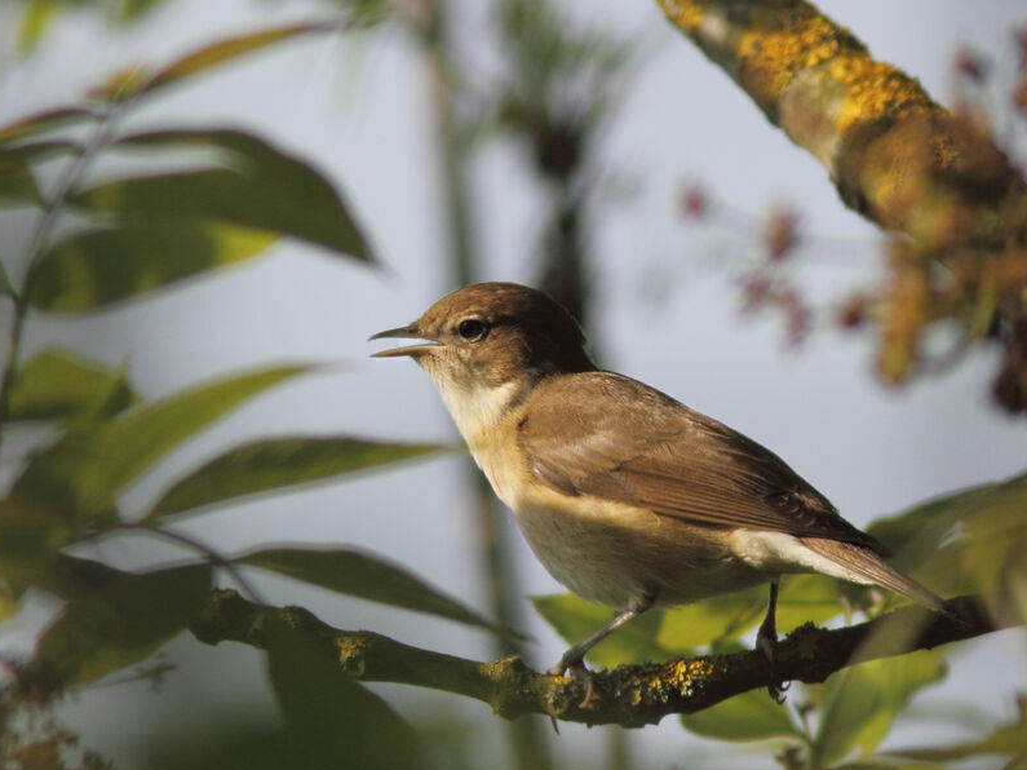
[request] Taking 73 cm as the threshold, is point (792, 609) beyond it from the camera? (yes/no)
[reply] no
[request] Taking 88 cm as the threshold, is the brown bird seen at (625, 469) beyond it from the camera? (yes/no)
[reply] no
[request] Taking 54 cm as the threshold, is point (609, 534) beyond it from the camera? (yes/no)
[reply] no
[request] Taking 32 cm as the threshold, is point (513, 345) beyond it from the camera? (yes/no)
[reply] yes
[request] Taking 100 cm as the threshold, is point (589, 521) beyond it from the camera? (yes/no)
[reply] no
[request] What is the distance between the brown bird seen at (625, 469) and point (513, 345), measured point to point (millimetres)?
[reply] 77 mm
